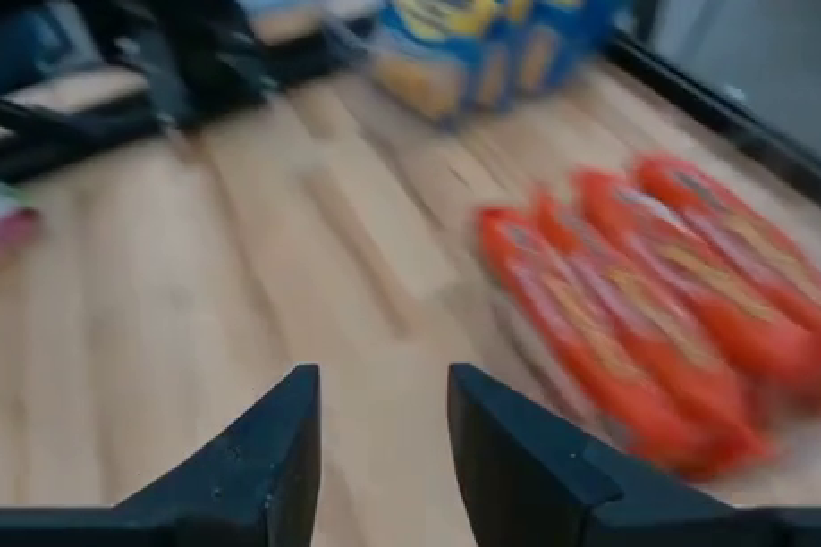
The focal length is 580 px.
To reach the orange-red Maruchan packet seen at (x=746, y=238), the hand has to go right.
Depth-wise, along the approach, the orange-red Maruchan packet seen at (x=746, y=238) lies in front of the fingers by 166 mm.
